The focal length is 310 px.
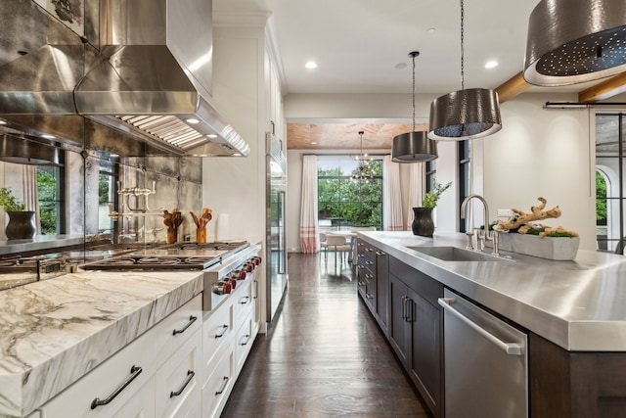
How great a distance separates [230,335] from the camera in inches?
74.9

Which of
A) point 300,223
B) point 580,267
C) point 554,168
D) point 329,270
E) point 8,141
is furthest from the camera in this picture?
point 300,223

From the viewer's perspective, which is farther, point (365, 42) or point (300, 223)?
point (300, 223)

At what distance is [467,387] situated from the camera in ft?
4.14

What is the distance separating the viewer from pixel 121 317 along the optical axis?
0.82 meters

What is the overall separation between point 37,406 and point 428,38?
13.5ft

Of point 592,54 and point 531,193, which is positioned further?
point 531,193

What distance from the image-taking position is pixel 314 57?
152 inches

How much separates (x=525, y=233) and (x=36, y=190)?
2.52 metres

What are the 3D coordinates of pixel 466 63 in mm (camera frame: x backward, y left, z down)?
(-4094, -2021, -1924)

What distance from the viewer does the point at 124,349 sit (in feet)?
2.78

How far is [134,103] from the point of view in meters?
1.41

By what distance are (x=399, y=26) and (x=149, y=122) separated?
2.77 m

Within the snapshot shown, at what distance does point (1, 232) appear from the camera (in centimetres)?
114

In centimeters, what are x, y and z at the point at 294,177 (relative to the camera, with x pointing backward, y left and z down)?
(-945, 55, -95)

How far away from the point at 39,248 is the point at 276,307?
248 centimetres

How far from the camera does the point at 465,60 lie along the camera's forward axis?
402 cm

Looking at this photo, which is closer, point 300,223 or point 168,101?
point 168,101

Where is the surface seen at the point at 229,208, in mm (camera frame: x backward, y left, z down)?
(-2963, 799, -9)

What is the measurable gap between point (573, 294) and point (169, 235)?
255 centimetres

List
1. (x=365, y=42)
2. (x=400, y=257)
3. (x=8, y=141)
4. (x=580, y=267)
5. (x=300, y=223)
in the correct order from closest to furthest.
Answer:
1. (x=8, y=141)
2. (x=580, y=267)
3. (x=400, y=257)
4. (x=365, y=42)
5. (x=300, y=223)

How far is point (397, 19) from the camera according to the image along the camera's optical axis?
313 cm

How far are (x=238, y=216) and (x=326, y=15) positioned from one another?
2.16 meters
